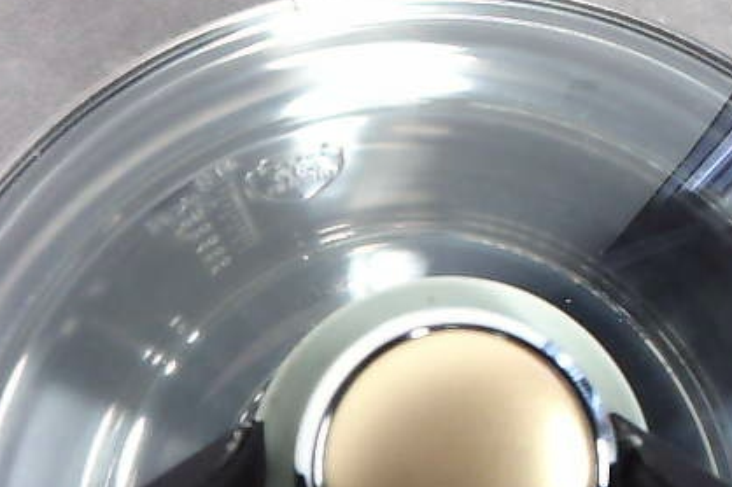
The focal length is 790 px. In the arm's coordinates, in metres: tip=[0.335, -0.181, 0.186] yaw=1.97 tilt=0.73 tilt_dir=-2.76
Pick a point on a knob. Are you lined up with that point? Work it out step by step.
Knob: pixel (456, 465)
Going straight down, the gripper lands at: (432, 443)
Error right in the image: about 0.003 m
Error up in the image: about -0.007 m
Image right, in the arm's axes = (cos(yaw), sin(yaw)) = (cos(1.97), sin(1.97)) = (-0.389, 0.921)
Image up, in the arm's axes = (-sin(yaw), cos(yaw)) = (-0.921, -0.389)
Move = error right * image right + error up * image up = 0.003 * (-0.389, 0.921) + (-0.007) * (-0.921, -0.389) = (0.005, 0.005) m
New position = tip + move = (0.335, -0.181) + (0.005, 0.005) = (0.340, -0.176) m
Distance to move = sqrt(0.005^2 + 0.005^2) = 0.007 m
Lined up (within 0.02 m)? 0.007 < 0.02, so yes
